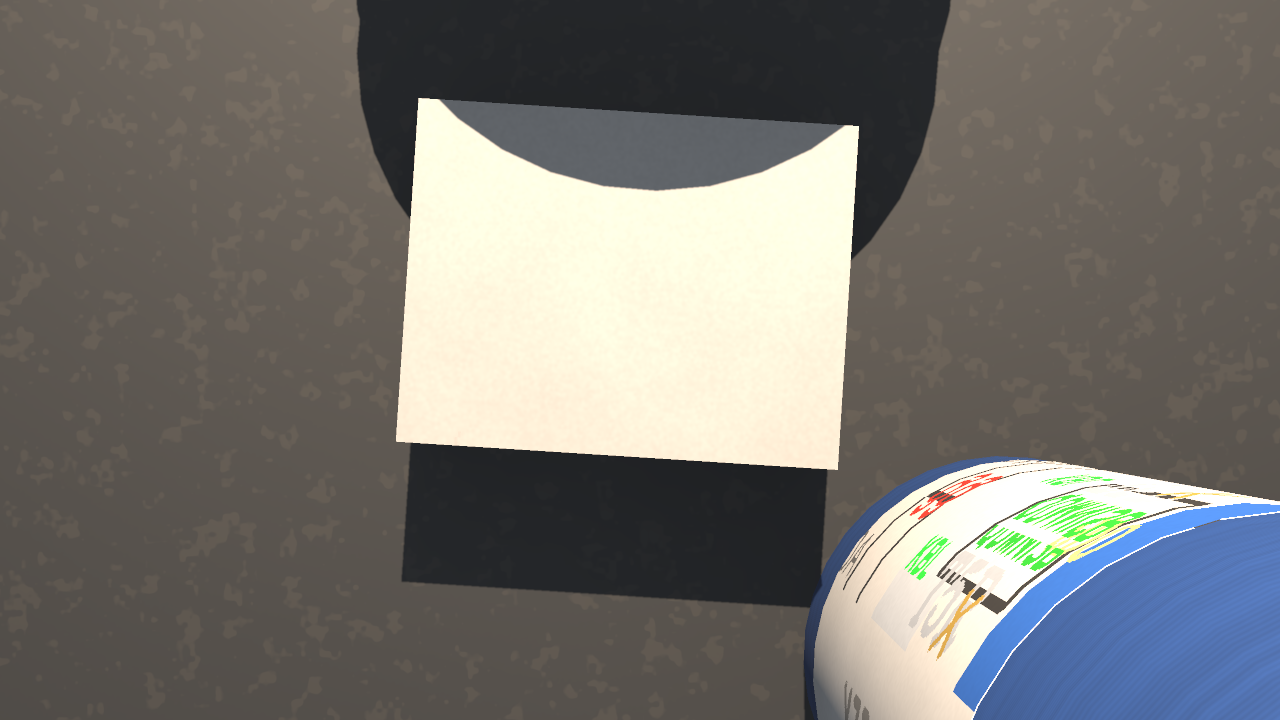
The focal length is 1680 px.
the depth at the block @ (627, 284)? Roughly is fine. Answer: About 23 cm
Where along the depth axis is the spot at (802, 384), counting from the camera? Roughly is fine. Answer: About 23 cm
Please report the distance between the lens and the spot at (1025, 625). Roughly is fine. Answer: About 14 cm
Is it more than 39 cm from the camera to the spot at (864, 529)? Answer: No
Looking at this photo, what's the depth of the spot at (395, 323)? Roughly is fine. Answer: About 26 cm
